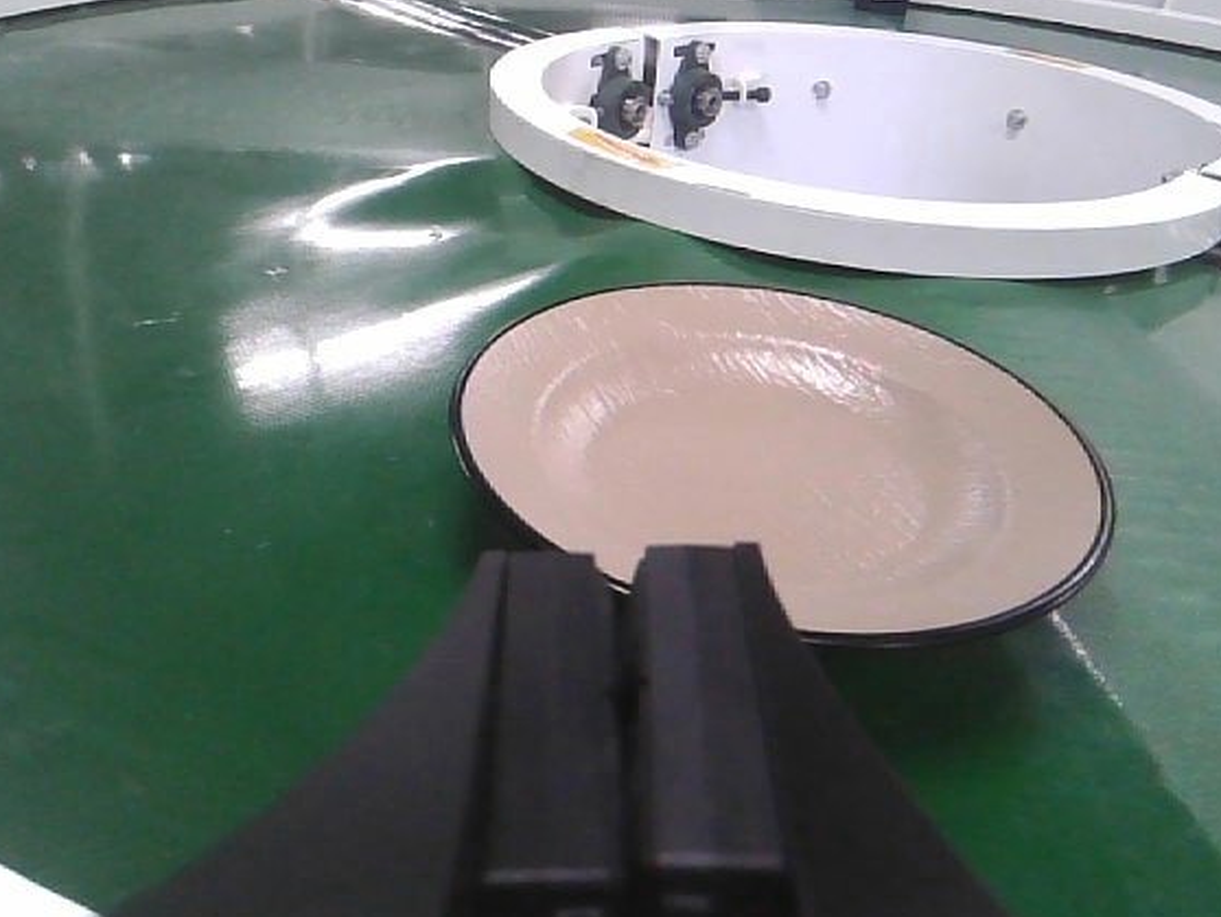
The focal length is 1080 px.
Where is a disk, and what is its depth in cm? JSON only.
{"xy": [784, 451], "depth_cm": 40.0}
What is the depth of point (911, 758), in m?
0.297
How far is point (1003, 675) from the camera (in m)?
0.326
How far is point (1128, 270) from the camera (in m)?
0.630
